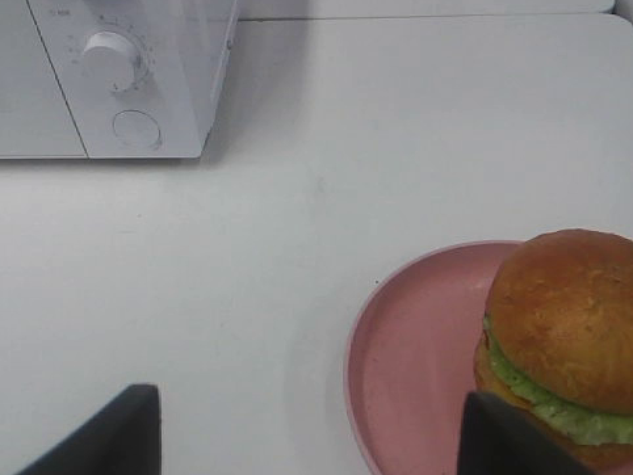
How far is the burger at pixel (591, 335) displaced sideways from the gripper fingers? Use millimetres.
Right 132mm.
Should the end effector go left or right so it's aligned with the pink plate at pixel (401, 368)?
Right.
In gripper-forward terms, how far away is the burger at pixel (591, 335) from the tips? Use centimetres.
About 17.2cm.
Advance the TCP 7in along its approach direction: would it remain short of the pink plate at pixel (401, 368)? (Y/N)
Y.
